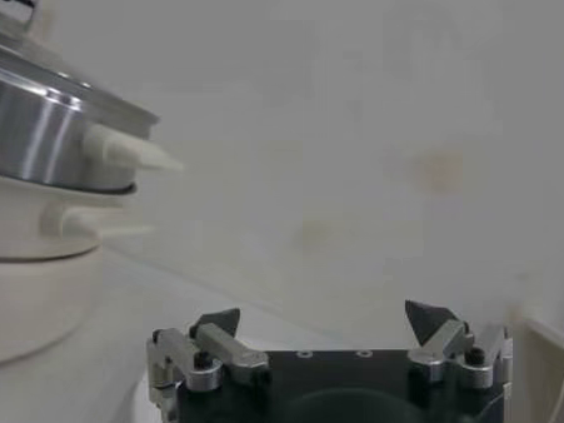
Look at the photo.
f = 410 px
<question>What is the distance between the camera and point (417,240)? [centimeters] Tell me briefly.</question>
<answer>Point (417,240) appears at a camera distance of 68.1 centimeters.</answer>
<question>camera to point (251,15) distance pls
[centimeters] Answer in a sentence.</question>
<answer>The estimated depth of point (251,15) from the camera is 66.8 centimeters.</answer>
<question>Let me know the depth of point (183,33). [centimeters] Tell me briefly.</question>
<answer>Judging by eye, point (183,33) is 68.5 centimeters from the camera.</answer>
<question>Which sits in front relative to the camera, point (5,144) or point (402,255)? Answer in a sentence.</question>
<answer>Looking at point (5,144) and point (402,255), what sits nearer the lens is point (5,144).</answer>
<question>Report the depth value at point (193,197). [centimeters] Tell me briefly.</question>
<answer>Measured from the camera, point (193,197) is 67.9 centimeters away.</answer>
